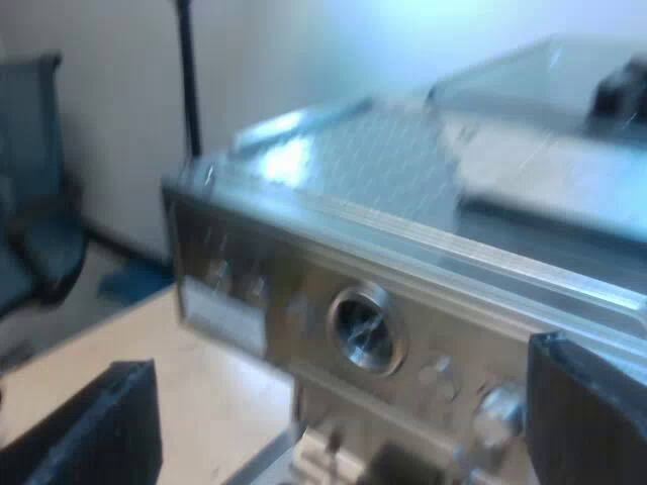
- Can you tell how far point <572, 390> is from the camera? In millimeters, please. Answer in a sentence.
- Point <572, 390> has a depth from the camera of 91 millimeters.
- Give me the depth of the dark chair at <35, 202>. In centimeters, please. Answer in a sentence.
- In this image, the depth of the dark chair at <35, 202> is roughly 140.5 centimeters.
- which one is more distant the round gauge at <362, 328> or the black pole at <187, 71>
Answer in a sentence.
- Ranking the round gauge at <362, 328> and the black pole at <187, 71> by depth, the farther comes out as the black pole.
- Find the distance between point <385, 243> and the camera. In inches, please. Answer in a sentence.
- Point <385, 243> lies at roughly 11.2 inches from the camera.
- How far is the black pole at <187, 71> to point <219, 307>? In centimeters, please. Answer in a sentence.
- The black pole at <187, 71> and point <219, 307> sit about 94.4 centimeters from each other.
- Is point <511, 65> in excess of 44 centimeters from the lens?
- no
